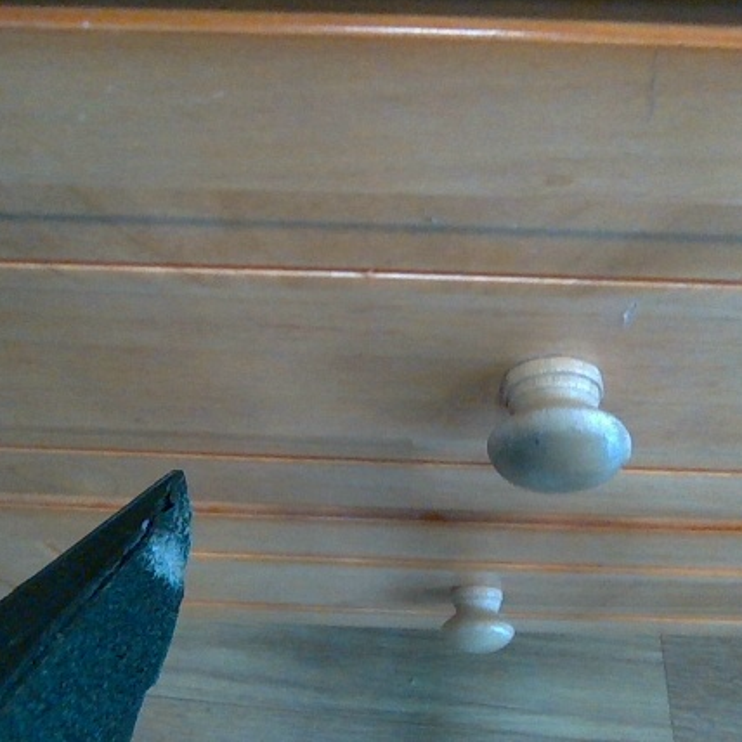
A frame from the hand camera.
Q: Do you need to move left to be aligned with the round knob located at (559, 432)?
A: Nope
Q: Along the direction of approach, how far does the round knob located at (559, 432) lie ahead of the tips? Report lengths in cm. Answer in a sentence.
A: Moving straight along its axis, the tool tip reaches the level of the round knob located at (559, 432) after 1.3 cm.
